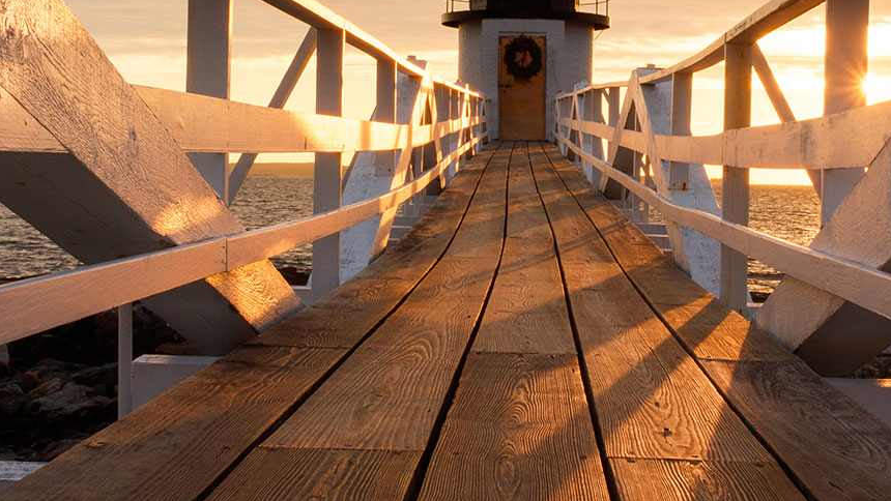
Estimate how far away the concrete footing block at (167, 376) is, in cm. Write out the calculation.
Endpoints: (130, 406), (212, 357)
Real size ≈ 26.6 cm
Size in the image = √((212 − 130)² + (406 − 357)²) = 96 px
Focal length ≈ 1060 px
Depth = focal length × real size / size in the image = 1060 × 26.6 / 96 = 293.7 cm
